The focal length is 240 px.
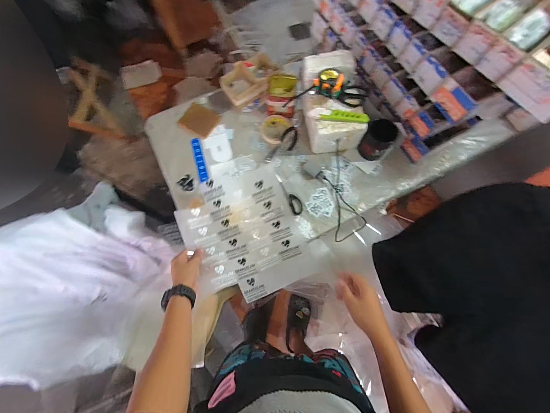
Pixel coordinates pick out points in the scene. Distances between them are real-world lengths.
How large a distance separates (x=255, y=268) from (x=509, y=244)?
1.984ft

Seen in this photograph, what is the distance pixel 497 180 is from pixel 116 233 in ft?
5.264

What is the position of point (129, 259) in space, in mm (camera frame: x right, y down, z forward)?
(-510, 187, 842)

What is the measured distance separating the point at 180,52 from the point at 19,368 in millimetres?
2152

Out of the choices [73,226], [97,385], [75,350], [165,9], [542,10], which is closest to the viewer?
[542,10]

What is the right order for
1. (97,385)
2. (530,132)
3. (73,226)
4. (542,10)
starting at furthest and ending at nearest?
(97,385)
(530,132)
(73,226)
(542,10)

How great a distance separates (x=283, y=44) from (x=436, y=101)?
0.575m

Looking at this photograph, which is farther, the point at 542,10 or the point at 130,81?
the point at 130,81

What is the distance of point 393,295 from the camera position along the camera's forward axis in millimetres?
546

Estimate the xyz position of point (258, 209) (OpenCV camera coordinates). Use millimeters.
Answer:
(-44, 8, 628)

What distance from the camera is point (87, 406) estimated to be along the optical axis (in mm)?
1221

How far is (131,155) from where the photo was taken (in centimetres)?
161.1

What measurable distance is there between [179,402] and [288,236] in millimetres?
390

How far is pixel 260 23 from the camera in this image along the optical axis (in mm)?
1094

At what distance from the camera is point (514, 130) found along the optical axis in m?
0.765

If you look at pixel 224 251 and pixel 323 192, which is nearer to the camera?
pixel 224 251

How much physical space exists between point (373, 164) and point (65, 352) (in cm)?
113.9

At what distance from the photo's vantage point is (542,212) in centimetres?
52.5

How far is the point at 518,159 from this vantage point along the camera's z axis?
103.4 centimetres

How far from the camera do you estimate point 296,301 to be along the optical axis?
1227 millimetres

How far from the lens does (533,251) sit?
54.1 cm

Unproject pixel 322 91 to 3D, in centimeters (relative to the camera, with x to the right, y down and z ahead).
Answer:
(13.0, -31.4, 66.0)

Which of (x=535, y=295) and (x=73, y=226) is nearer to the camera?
(x=535, y=295)
